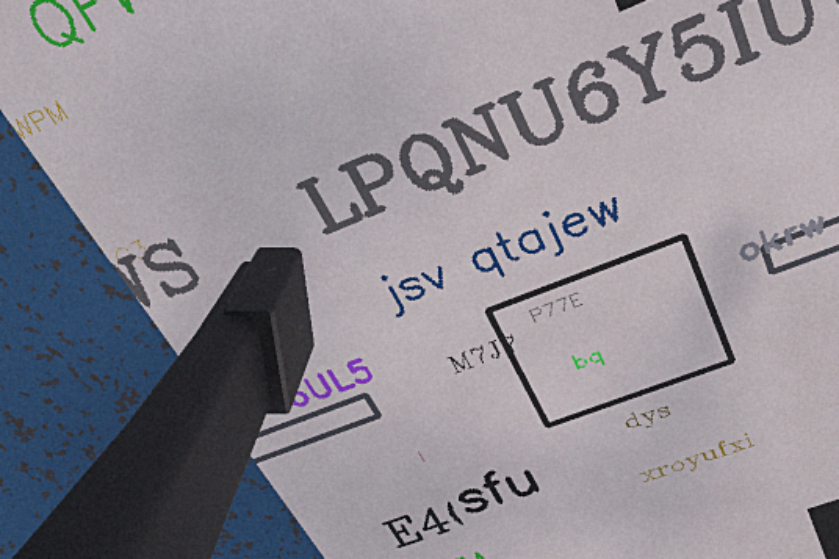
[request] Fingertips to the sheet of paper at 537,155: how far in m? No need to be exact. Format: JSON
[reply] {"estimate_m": 0.05}
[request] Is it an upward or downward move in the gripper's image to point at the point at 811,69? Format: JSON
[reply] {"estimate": "up"}
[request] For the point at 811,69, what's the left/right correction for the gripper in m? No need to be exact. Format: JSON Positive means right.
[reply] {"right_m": 0.05}
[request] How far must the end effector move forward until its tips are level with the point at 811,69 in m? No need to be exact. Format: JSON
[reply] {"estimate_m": 0.05}
